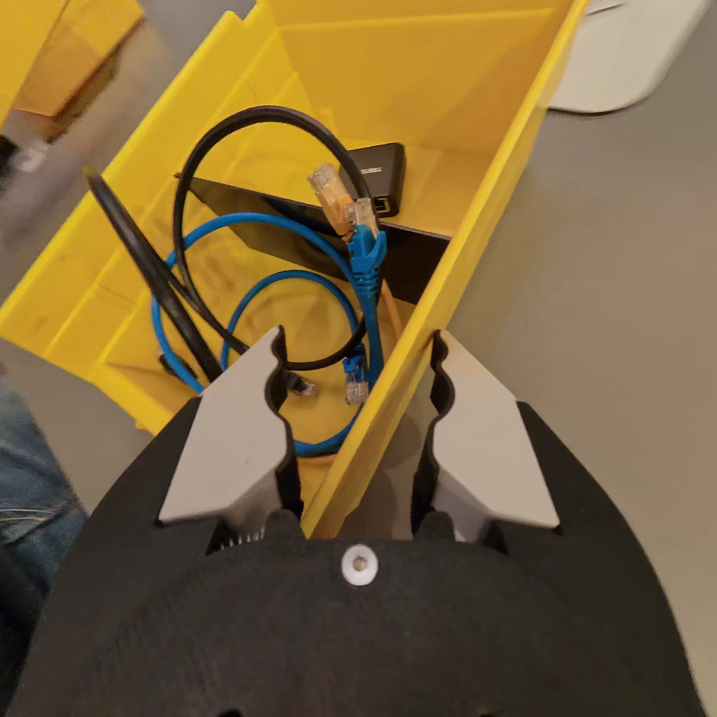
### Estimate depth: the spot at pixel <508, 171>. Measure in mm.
133 millimeters

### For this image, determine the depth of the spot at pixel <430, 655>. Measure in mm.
41 millimeters

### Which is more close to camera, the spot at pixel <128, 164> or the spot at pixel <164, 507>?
The spot at pixel <164, 507>

